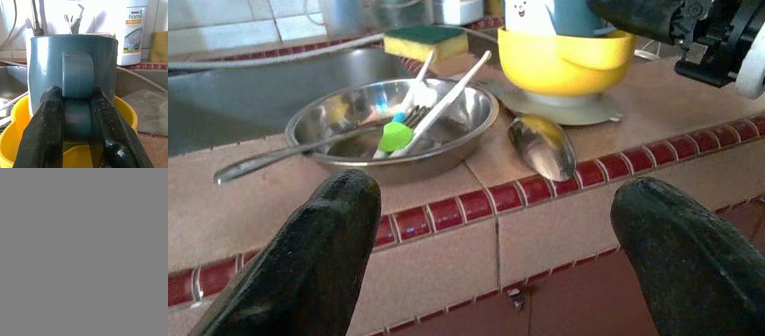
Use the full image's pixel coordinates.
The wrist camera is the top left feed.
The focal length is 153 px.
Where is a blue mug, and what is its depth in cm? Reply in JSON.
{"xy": [72, 76], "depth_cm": 8.0}
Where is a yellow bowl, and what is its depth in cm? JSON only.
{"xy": [124, 110], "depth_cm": 14.7}
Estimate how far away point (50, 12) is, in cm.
57.7
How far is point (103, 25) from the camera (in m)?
0.531
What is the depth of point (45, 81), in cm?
11.1
